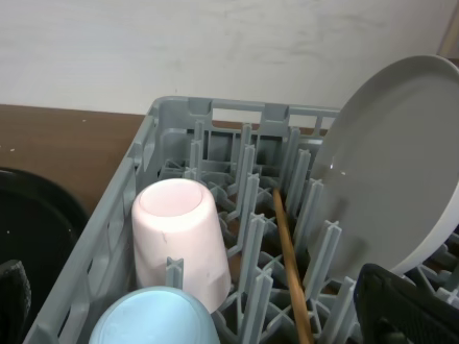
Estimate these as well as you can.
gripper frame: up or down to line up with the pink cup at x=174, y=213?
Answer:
down
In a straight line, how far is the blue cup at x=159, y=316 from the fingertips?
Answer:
2.9 inches
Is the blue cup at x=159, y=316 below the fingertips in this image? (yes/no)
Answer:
yes
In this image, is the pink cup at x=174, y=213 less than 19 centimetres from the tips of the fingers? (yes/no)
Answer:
yes
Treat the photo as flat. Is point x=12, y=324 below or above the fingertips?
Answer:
below
